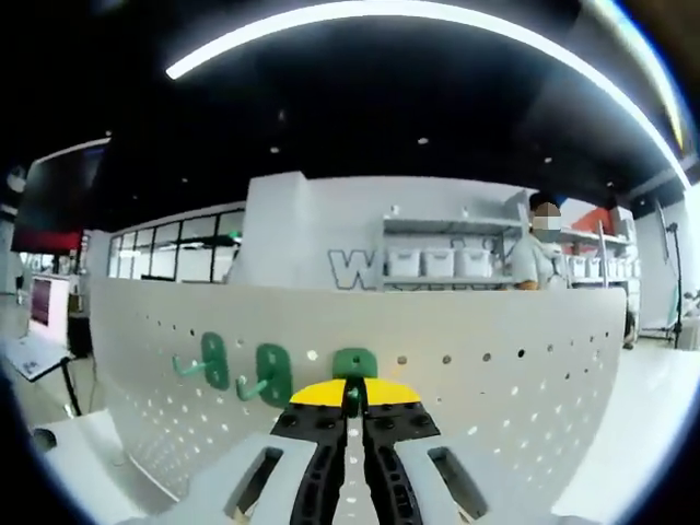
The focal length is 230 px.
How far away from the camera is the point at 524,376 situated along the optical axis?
0.11 m

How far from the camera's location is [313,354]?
0.422 feet

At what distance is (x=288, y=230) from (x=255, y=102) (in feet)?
4.78

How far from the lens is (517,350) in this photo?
0.365 ft

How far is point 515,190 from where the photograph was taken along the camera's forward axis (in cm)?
244.4

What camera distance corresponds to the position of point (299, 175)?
2629 millimetres

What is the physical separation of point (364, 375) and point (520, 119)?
8.458ft

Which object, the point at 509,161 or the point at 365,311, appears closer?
the point at 365,311

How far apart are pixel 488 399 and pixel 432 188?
2.86 m

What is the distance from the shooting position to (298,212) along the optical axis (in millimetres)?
2585

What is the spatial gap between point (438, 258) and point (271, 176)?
2.20m

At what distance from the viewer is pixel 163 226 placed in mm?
3656

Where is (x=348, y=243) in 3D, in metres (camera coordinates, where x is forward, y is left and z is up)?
(2.701, 0.069, 0.320)

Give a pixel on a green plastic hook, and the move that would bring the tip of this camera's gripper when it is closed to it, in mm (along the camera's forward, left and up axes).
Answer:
(353,366), offset (-5, 12, 1)

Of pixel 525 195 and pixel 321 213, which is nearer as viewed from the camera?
pixel 525 195

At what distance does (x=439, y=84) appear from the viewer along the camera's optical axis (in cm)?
132.2

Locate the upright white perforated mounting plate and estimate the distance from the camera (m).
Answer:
[492,405], 0.109 m

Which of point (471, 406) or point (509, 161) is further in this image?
point (509, 161)

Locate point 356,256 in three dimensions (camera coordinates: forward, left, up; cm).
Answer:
(267.7, -2.0, 16.4)
